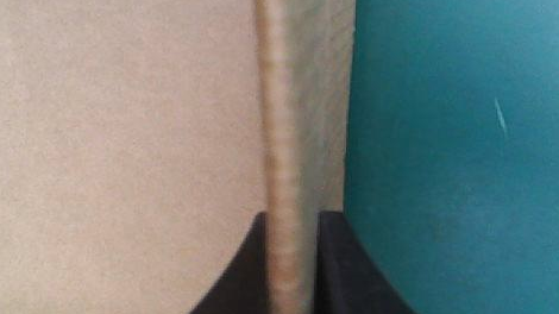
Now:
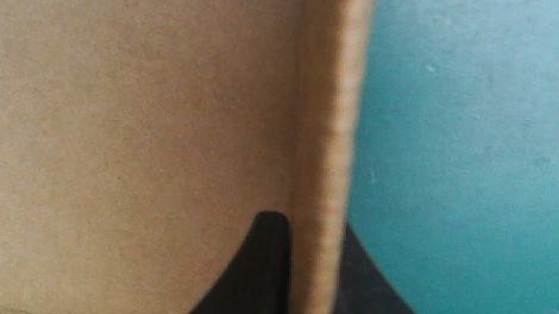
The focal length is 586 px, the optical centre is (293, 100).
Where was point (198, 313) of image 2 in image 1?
on the gripper
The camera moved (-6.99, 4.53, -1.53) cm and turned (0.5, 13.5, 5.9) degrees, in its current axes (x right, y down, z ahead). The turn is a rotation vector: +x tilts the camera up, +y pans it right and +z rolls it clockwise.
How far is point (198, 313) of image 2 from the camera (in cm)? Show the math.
Same point in image 1: it moves with the camera, so can't triangulate
Depth by eye: about 8.1 cm
